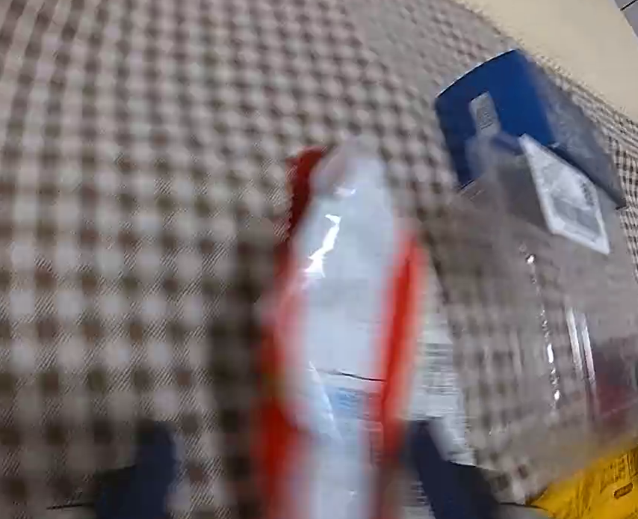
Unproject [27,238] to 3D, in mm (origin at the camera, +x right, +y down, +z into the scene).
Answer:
(-78, -8, 105)

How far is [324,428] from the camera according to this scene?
3.52 inches

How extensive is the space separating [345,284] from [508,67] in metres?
0.174

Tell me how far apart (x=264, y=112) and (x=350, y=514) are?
13.6cm

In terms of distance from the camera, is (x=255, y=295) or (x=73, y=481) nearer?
(x=73, y=481)

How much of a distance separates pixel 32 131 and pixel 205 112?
59mm

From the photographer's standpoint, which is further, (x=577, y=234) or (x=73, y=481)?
(x=577, y=234)

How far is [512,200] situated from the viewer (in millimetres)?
159

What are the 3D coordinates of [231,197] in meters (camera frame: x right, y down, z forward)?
(-0.028, -0.020, 0.145)

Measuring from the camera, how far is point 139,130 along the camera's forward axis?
135 mm

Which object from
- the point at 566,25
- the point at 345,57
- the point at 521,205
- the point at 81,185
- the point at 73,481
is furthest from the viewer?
the point at 566,25

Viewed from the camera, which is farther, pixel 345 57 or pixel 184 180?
pixel 345 57

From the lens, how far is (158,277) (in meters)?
0.123

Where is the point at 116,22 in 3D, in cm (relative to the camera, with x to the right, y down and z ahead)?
(-7.3, -9.0, 14.3)

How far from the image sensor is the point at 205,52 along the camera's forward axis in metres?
0.160

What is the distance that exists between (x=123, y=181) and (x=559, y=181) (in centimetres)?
16.4

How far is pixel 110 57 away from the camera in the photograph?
0.137 m

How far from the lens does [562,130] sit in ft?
0.630

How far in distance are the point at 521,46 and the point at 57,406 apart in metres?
0.443

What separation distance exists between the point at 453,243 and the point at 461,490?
133mm

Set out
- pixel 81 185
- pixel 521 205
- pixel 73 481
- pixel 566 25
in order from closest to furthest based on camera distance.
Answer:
pixel 73 481
pixel 81 185
pixel 521 205
pixel 566 25

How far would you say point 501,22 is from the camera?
1.227 ft

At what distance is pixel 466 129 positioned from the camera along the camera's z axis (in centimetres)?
21.5
